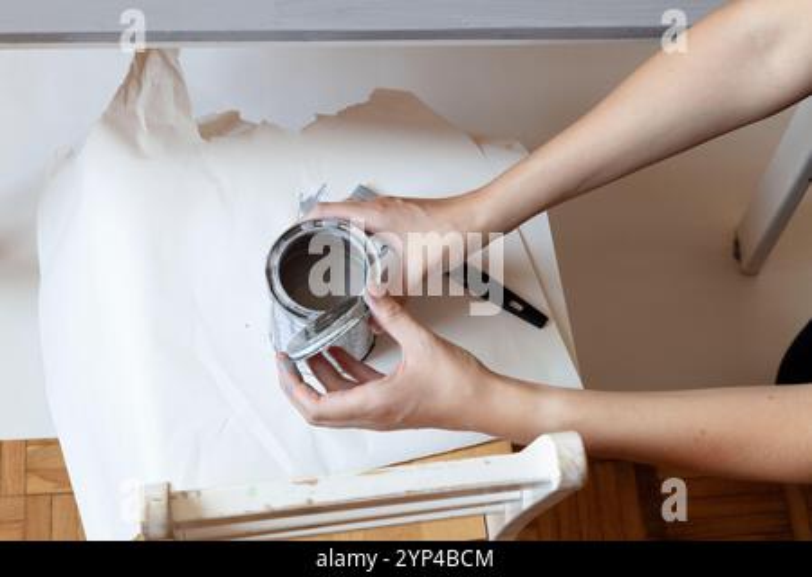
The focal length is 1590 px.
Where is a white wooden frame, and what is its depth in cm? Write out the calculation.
Pixel: (376, 498)
Opposite edges: (141, 523), (585, 476)
Size in the image = √((585 - 141)² + (523 - 476)²) = 446 px
Actual size ≈ 36.1 cm
Distance from the camera = focal length · actual size / size in the image = 1590 · 36.1 / 446 = 128.7 cm
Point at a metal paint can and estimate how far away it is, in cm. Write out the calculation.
Pixel: (322, 287)
Opposite edges: (311, 356), (332, 219)
Size in the image = √((332 - 311)² + (356 - 219)²) = 139 px
Actual size ≈ 13.3 cm
Distance from the camera = focal length · actual size / size in the image = 1590 · 13.3 / 139 = 152.1 cm
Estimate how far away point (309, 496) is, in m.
1.28
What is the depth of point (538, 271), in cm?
172.4
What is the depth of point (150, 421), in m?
1.61
